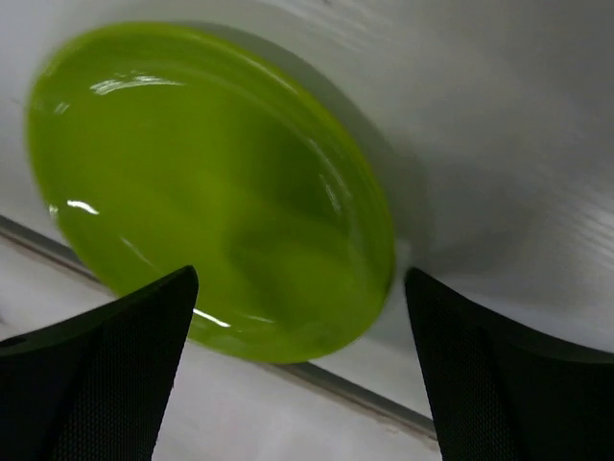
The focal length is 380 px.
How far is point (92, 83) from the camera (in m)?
0.136
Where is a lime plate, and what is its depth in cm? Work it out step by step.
Pixel: (179, 154)
Edges: (34, 84), (386, 293)
Span in pixels = sqrt((386 - 34)^2 + (293 - 84)^2) = 409 px
Physical span: about 15.9 cm
Distance = focal length * physical span / span in pixels = 380 * 15.9 / 409 = 14.8 cm
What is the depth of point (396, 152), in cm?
12.1
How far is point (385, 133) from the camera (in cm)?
11.8
